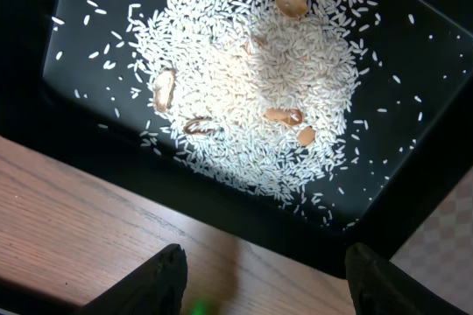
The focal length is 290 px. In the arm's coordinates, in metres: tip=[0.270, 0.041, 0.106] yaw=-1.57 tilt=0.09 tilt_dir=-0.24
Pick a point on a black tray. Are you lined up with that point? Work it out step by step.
Black tray: at (31, 113)
Going straight down, the gripper lands at: (259, 147)
Gap right in the image ≈ -0.145 m
Gap up in the image ≈ 0.026 m
Image right, in the arm's axes = (cos(yaw), sin(yaw)) = (cos(-1.57), sin(-1.57)) = (0.001, -1.000)
Image up, in the arm's axes = (-sin(yaw), cos(yaw)) = (1.000, 0.001)
Move = gap right × image right + gap up × image up = -0.145 × (0.001, -1.000) + 0.026 × (1.000, 0.001) = (0.026, 0.145) m
Goal = tip + move = (0.270, 0.041) + (0.026, 0.145) = (0.296, 0.186) m
Length of the move = √(0.026² + 0.145²) = 0.147 m
Lined up (within 0.02 m)? 0.147 ≥ 0.02, so no
